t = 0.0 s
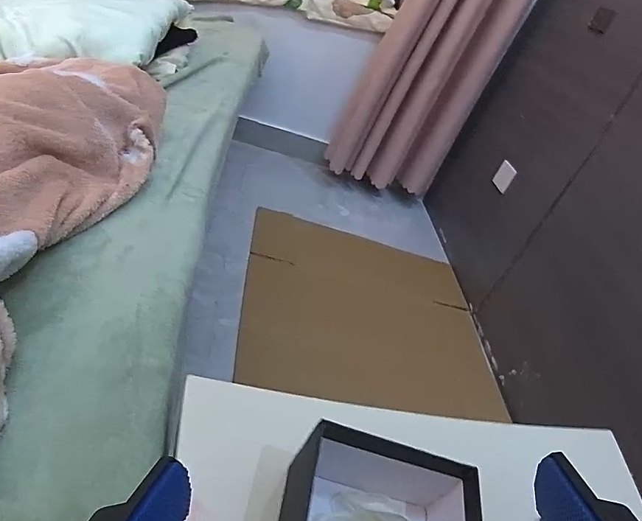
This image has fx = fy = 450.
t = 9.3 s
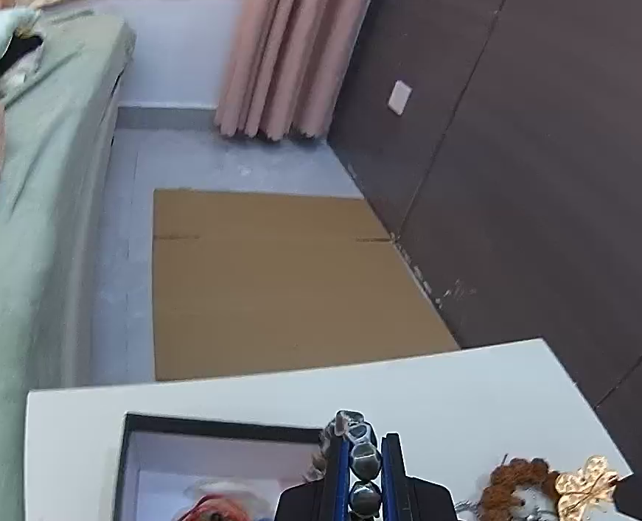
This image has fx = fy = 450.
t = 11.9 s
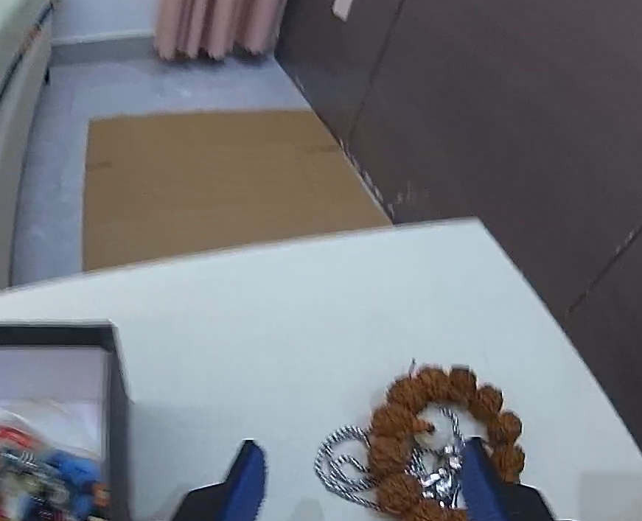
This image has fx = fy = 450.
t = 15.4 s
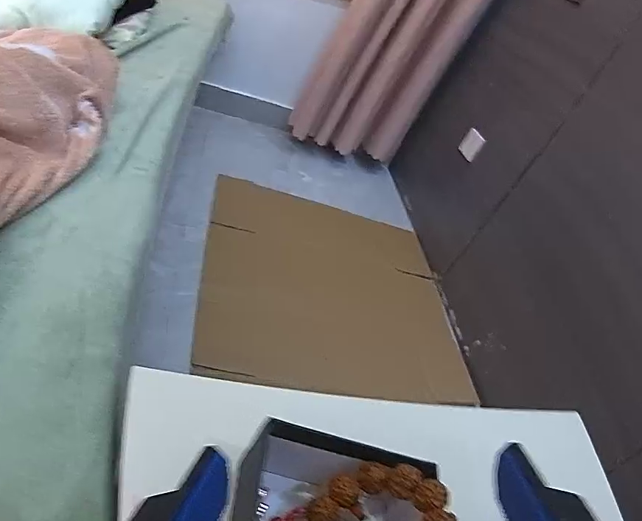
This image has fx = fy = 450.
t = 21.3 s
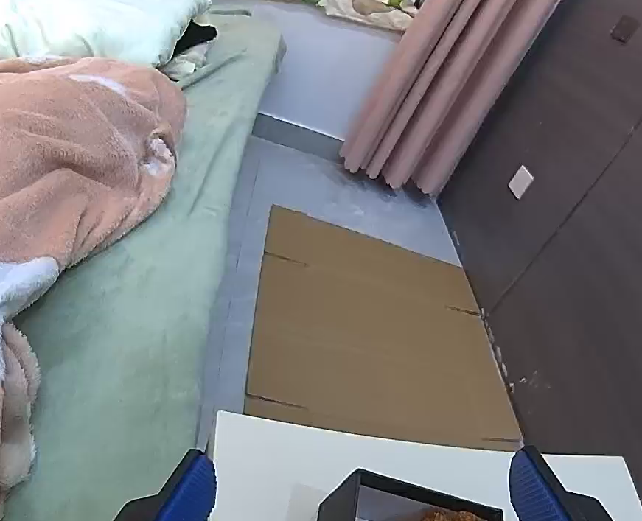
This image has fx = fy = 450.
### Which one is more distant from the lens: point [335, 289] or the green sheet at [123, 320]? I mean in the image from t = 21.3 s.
point [335, 289]

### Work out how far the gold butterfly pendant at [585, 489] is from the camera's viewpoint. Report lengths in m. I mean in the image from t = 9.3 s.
0.16 meters

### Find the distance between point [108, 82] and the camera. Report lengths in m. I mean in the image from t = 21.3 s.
0.43 meters

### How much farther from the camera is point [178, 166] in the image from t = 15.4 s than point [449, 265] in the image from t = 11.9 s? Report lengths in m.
0.97 meters

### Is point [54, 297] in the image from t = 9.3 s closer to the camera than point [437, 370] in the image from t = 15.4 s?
yes

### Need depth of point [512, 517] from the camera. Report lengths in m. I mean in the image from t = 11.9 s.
0.07 meters

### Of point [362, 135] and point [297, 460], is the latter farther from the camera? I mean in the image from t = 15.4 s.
no

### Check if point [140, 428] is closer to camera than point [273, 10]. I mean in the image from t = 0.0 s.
yes

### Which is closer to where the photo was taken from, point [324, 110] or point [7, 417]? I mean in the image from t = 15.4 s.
point [7, 417]

